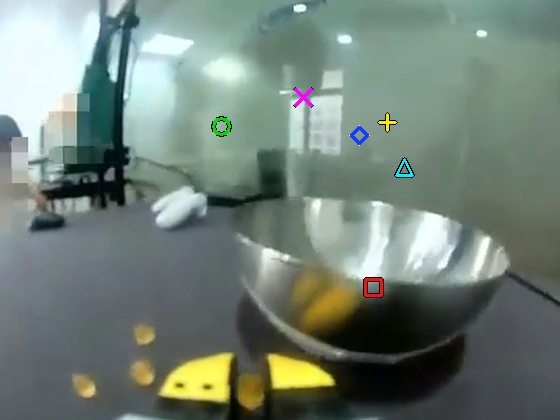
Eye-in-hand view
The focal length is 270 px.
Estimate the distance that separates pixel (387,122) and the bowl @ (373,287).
47.6 cm

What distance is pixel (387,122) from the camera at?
48.6 cm

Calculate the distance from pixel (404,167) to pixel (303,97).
29.4 cm

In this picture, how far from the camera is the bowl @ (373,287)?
9.6 cm

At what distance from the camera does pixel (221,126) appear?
85.6 cm

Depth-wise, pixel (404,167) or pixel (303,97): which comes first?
pixel (404,167)

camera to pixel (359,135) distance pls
53.9 cm

